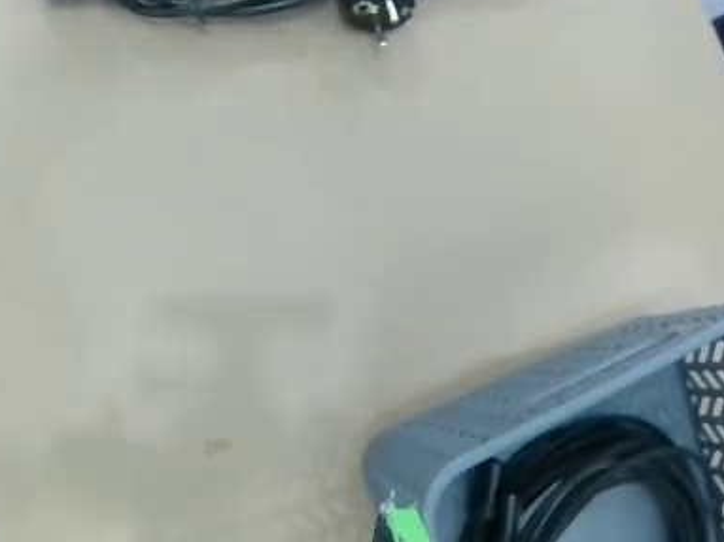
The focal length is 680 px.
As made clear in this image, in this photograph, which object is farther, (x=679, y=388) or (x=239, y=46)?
(x=679, y=388)

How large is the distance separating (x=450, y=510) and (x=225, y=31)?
278 millimetres

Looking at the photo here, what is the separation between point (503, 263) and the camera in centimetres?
37.0

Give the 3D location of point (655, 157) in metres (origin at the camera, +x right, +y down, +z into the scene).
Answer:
(0.184, -0.073, 0.402)

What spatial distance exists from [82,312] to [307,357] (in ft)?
0.37

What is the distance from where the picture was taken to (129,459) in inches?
12.33

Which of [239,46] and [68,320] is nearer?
[68,320]

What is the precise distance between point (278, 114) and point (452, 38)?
11.1 cm

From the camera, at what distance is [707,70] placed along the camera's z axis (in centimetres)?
42.2

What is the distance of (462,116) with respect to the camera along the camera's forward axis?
0.37 metres

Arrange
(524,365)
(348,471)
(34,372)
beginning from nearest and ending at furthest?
(34,372), (348,471), (524,365)

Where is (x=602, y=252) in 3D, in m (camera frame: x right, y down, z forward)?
(0.140, -0.013, 0.386)

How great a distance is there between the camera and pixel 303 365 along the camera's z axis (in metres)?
0.34

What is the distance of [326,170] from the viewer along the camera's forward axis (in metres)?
0.35

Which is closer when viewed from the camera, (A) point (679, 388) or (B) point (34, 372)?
(B) point (34, 372)

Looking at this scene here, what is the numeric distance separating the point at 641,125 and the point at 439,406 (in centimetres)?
21.7

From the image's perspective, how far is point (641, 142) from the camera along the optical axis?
40.1cm

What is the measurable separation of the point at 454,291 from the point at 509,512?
0.12 m

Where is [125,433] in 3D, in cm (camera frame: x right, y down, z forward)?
(-11.4, 7.8, 31.4)

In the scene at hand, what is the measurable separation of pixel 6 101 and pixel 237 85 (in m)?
0.12

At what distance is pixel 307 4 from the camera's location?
35.9 cm

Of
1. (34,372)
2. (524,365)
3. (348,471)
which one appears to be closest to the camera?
(34,372)

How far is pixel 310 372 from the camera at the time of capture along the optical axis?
339 millimetres
